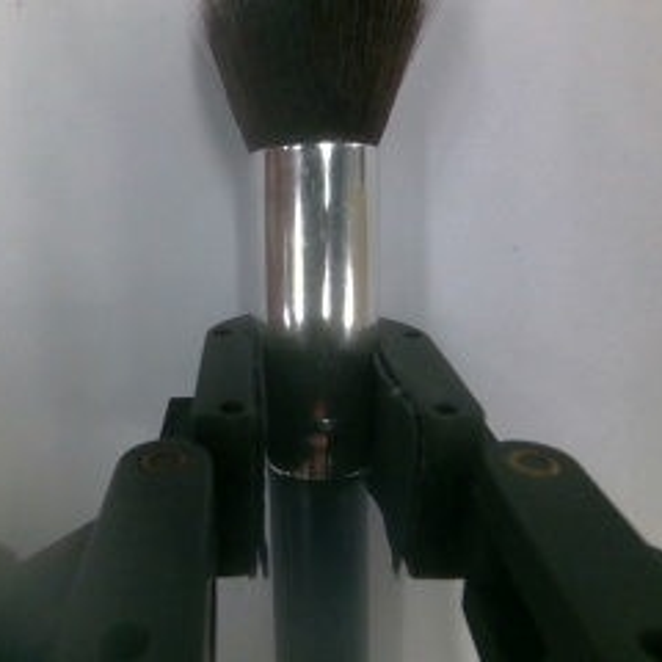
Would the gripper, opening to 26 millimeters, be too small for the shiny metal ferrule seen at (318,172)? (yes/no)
no
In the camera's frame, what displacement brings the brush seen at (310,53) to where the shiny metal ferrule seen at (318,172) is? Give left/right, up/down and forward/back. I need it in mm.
right 1 millimeter; down 14 millimeters; forward 2 millimeters
